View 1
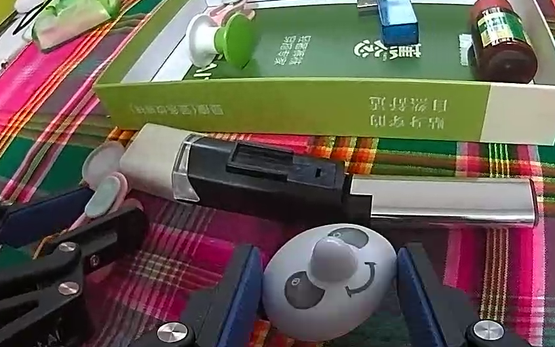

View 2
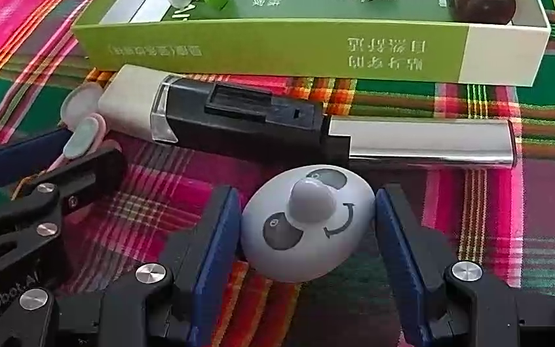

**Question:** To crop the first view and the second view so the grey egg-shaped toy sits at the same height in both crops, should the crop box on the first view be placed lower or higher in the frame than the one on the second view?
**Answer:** lower

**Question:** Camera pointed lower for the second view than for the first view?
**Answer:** yes

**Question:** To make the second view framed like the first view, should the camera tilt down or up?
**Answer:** up

